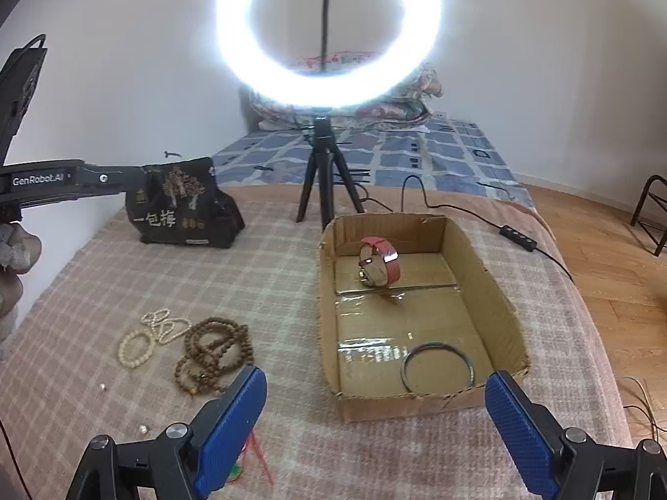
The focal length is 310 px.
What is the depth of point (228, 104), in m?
0.923
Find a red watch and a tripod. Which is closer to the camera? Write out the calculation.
Red watch: pixel (381, 258), depth ≈ 34.3 cm
Tripod: pixel (324, 179), depth ≈ 39.4 cm
Compare the depths: 34.3 < 39.4
Closer to the camera: red watch
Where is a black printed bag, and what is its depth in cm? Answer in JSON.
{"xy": [183, 208], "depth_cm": 41.6}
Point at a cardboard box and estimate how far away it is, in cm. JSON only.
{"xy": [500, 307], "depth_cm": 28.6}
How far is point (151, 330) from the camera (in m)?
0.313
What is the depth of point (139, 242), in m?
0.462
